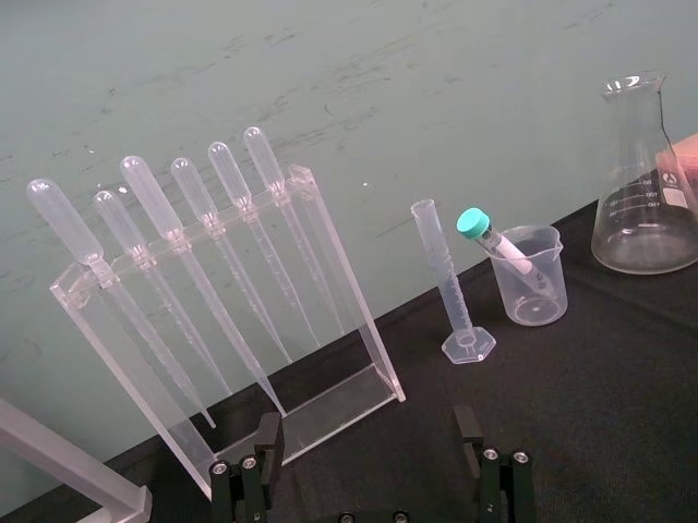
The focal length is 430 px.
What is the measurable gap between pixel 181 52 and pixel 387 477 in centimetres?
50.5

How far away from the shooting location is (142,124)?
1.709 feet

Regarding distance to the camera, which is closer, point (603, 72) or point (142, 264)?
point (142, 264)

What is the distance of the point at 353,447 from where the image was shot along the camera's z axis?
0.295 metres

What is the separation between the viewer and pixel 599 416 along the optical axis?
24.1 centimetres

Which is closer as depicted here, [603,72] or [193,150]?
[193,150]

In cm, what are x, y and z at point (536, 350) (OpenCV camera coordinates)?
(12.9, 6.2, 30.3)

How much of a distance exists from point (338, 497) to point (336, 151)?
45.0cm

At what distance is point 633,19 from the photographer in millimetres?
675

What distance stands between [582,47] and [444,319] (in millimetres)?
557

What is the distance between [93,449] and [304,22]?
669 mm

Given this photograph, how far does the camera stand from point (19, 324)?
0.543m

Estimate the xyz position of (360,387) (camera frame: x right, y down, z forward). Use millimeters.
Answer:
(6, 98, 336)

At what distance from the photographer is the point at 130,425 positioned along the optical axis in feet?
2.086

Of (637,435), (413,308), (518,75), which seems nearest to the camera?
(637,435)

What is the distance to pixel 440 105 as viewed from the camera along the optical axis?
2.055 ft

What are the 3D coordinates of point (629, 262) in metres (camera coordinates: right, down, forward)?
(0.212, 0.000, 0.329)

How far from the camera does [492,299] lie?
37.5cm

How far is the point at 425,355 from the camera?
0.347m

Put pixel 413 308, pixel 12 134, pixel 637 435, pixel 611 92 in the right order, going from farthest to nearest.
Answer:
1. pixel 12 134
2. pixel 413 308
3. pixel 611 92
4. pixel 637 435

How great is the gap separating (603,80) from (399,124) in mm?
367

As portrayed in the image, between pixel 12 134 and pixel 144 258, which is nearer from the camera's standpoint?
pixel 144 258

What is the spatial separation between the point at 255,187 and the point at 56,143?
233mm
